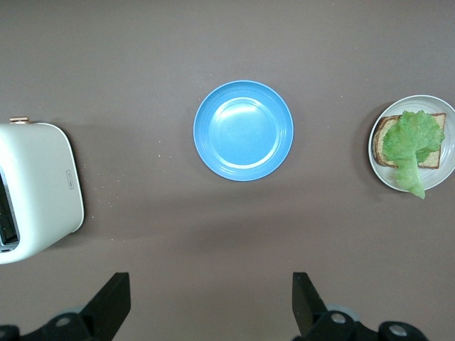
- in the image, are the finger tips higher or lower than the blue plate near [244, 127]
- lower
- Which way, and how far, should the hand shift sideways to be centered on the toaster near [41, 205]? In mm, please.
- left 299 mm
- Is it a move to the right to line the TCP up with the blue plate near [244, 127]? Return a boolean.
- true
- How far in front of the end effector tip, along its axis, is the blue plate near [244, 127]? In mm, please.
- about 411 mm
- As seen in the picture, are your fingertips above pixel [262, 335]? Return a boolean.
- true
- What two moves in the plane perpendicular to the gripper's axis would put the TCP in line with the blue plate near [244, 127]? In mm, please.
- right 39 mm, then up 120 mm
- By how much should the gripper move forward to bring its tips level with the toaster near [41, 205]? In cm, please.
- about 28.3 cm
